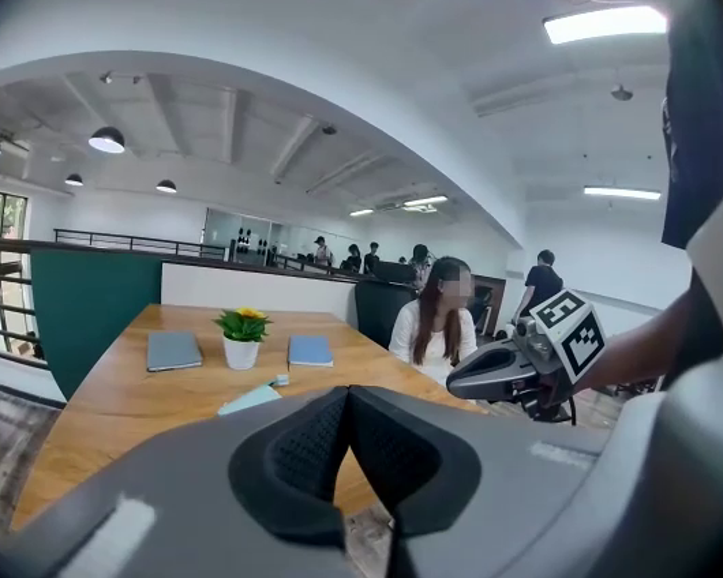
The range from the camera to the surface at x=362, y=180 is 4.86 meters.
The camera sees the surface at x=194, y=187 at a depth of 3.92 meters.
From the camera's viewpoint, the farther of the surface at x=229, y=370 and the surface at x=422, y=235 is the surface at x=422, y=235.
